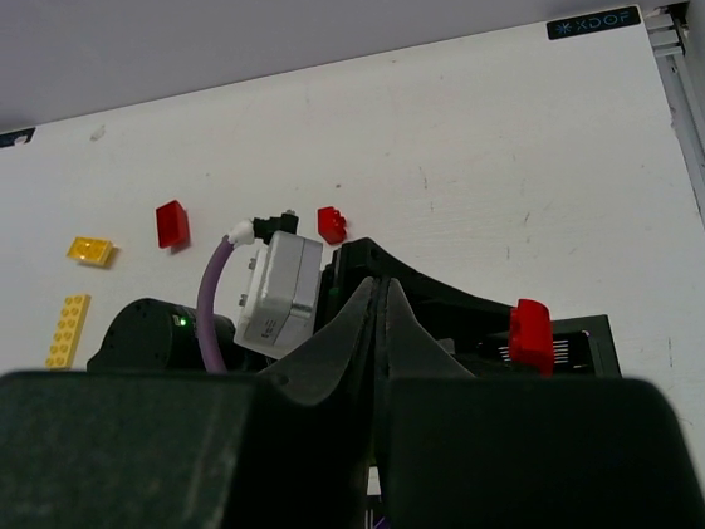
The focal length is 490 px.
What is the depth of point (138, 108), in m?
0.805
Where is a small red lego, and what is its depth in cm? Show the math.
Location: (331, 220)
Endpoints: (332, 207), (332, 244)
Span in pixels = 244 − 207 = 37 px
Actual span ≈ 4.3 cm
Distance from the camera = focal length × actual span ÷ span in pixels = 490 × 4.3 ÷ 37 = 56.9 cm
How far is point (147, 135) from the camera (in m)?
0.768
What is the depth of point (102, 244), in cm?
65.8
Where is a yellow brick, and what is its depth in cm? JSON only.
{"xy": [93, 251], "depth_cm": 65.8}
